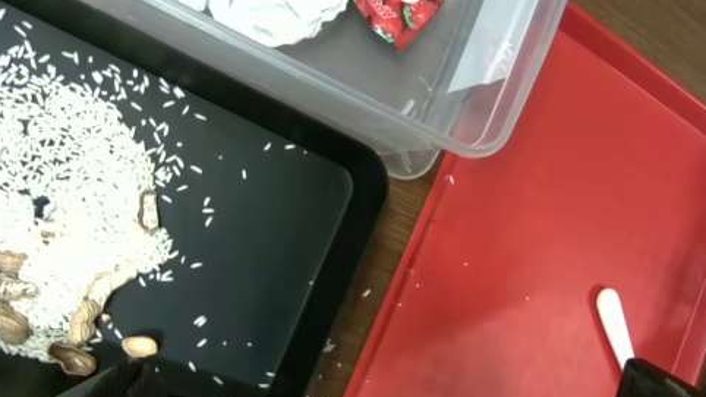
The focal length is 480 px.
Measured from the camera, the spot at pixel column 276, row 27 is 280 millimeters away.
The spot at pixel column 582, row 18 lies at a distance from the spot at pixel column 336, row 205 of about 230 millimeters.
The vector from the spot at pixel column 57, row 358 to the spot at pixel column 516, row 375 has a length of 295 millimeters.
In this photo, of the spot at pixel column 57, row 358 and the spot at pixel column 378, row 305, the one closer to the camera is the spot at pixel column 57, row 358.
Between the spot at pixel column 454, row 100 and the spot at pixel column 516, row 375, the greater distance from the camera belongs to the spot at pixel column 516, row 375.
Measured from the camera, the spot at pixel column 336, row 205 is 307 millimeters away.
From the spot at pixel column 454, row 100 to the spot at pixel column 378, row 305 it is 142 millimeters.
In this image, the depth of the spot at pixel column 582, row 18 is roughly 342 millimeters.
